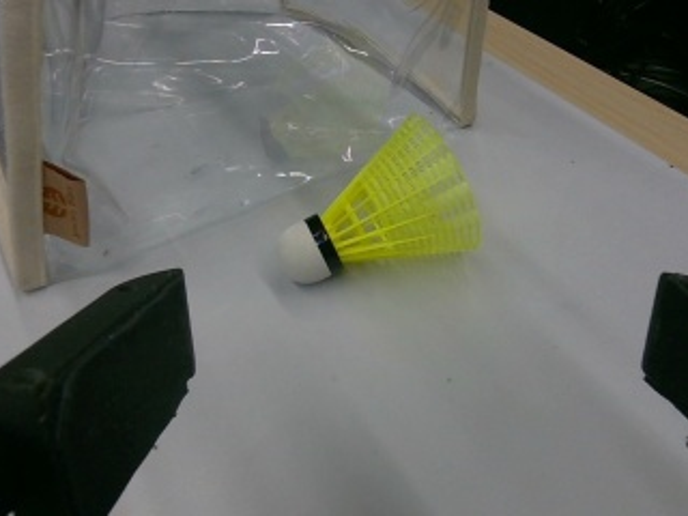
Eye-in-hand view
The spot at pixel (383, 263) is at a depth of 21.3 cm.
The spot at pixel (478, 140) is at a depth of 27.2 cm.
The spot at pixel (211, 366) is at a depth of 18.2 cm.
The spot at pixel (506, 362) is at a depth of 18.1 cm.
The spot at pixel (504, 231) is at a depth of 22.5 cm.
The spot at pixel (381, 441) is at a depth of 16.2 cm.
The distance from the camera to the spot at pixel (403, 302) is 19.9 cm.
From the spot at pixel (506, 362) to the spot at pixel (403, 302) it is 4.9 cm.
